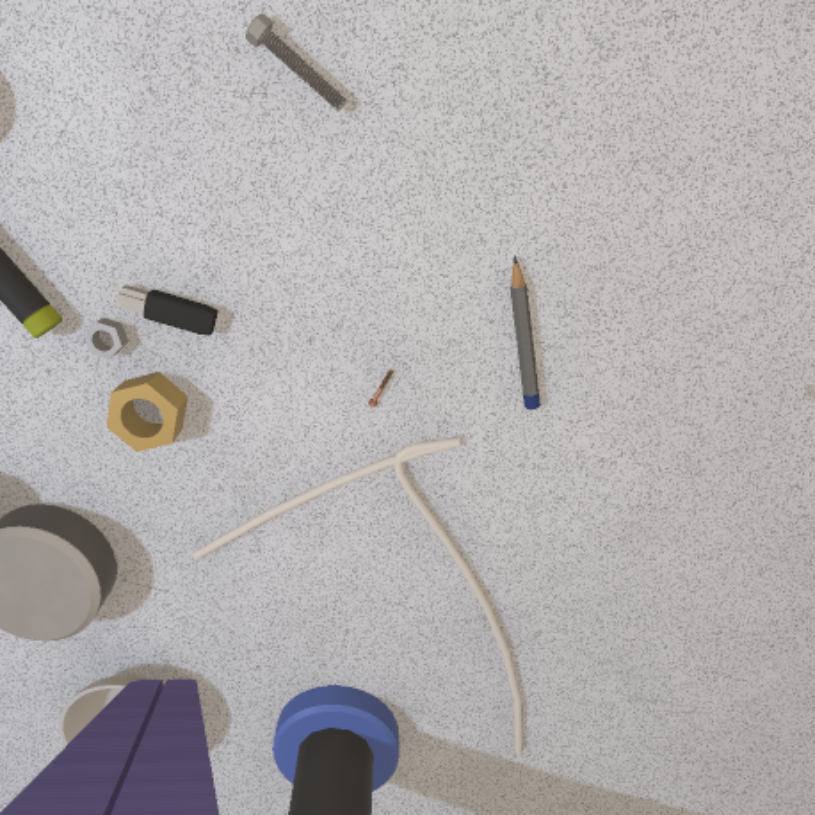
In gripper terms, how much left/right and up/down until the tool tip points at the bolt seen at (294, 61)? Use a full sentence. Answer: Aiming the tool tip at the bolt seen at (294, 61) without moving forward requires 0.4 cm right and 13.2 cm up.
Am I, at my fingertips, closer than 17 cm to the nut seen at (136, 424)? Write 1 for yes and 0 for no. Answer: 0
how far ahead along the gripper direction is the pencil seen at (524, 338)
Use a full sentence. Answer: The forward distance from the fingertips along the gripper's axis to the pencil seen at (524, 338) is 25.6 cm.
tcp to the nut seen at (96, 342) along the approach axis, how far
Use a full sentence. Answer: The approach depth from the fingertips to the nut seen at (96, 342) is about 27.2 cm.
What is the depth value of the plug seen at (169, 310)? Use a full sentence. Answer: The distance from the camera to the plug seen at (169, 310) is 36.1 cm.
